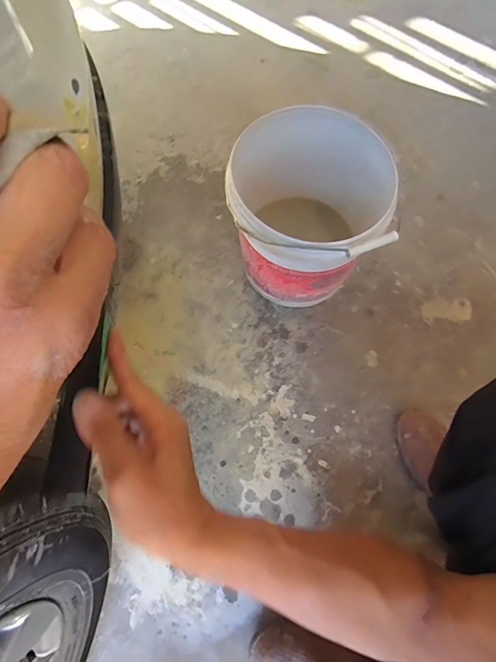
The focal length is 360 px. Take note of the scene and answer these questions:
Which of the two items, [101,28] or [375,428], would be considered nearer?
[375,428]

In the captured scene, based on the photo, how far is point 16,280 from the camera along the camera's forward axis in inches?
4.07

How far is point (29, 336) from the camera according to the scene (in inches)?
4.15

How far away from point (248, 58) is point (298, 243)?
0.825 meters

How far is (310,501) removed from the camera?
62.2 cm

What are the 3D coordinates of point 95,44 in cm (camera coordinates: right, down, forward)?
(-44.4, -83.6, 104.9)

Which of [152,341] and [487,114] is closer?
[152,341]

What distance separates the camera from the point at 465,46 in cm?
99.8

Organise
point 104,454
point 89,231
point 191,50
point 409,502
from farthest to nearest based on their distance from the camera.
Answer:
point 191,50
point 409,502
point 104,454
point 89,231

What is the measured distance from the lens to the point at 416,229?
820 mm

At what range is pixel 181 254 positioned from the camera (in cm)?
81.2

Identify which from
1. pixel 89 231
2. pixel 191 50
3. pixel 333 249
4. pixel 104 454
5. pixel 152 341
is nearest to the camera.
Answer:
pixel 89 231

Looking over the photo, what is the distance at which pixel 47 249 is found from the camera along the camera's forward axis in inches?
4.47

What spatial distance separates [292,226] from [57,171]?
0.683 meters

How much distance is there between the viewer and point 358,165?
627 mm

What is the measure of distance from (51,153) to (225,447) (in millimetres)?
609

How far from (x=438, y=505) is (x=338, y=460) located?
34.3 cm

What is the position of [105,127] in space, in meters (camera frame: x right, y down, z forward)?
(-0.169, -0.241, 0.426)

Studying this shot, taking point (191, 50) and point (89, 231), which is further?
point (191, 50)

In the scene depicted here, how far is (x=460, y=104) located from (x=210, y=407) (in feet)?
3.345

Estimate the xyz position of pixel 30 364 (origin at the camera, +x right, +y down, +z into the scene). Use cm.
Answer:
(-6.5, 1.0, 10.8)

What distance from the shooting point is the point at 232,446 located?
0.662m

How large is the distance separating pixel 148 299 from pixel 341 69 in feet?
2.753
